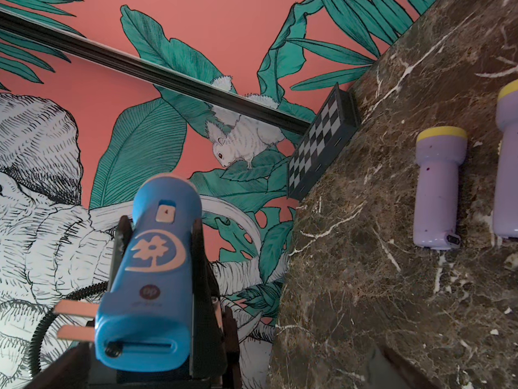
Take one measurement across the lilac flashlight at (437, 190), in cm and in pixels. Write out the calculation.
Physical size ≈ 12.2 cm
Edge pixels: (434, 249), (442, 126)
Size in the image = √((442 − 434)² + (249 − 126)²) = 123 px
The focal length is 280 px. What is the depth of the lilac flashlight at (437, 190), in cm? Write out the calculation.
Depth = focal length × physical size / size in the image = 280 × 12.2 / 123 = 27.8 cm
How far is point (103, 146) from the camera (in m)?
0.73
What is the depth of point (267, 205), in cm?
77.9
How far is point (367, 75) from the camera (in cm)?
55.8
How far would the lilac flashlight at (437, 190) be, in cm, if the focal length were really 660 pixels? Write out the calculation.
Depth = focal length × physical size / size in the image = 660 × 12.2 / 123 = 65.5 cm
